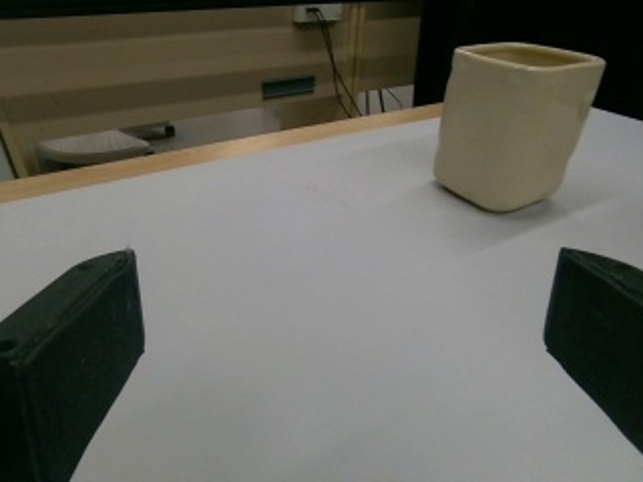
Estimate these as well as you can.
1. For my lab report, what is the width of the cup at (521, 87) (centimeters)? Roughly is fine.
10
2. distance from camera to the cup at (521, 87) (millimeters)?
278
